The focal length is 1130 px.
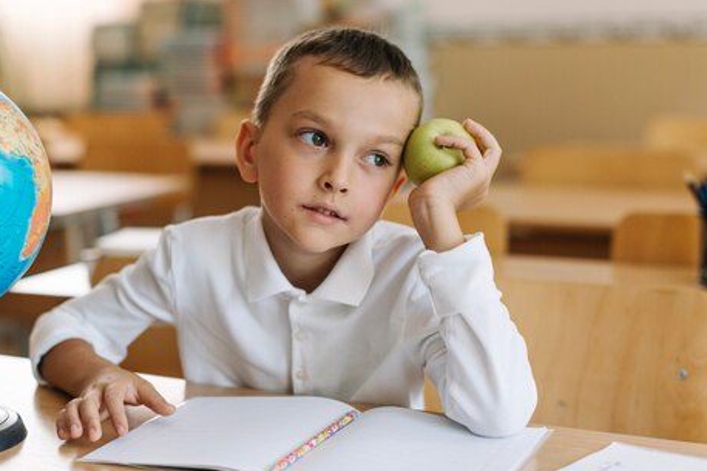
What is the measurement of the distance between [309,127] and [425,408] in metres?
0.49

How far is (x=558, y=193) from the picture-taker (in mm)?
3601

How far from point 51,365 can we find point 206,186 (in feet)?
14.3

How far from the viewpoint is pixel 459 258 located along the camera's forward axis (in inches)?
50.2

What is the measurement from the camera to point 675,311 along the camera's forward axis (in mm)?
1576

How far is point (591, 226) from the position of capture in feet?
9.84

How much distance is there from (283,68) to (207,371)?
1.47 feet

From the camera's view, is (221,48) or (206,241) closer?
(206,241)

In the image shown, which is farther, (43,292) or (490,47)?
(490,47)

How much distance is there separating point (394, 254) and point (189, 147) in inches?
137

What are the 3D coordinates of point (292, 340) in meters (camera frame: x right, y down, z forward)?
(-0.08, 0.14, 1.50)

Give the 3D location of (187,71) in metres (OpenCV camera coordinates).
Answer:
(-0.98, -0.97, 6.68)

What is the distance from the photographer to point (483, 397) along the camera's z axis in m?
1.23

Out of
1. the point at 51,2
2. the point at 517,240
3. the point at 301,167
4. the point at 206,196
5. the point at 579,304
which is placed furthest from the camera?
the point at 51,2

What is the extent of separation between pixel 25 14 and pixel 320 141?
5.83m

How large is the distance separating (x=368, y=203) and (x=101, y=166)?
3.73 metres

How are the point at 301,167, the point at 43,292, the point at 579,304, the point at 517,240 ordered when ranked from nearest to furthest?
the point at 301,167 < the point at 579,304 < the point at 43,292 < the point at 517,240

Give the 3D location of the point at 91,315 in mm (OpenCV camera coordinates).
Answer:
(-369, 113, 1583)

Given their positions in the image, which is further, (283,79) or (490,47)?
(490,47)

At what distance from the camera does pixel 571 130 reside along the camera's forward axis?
6.71 m

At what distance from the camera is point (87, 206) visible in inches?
136

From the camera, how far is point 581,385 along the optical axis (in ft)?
5.39

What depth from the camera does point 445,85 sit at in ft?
22.7
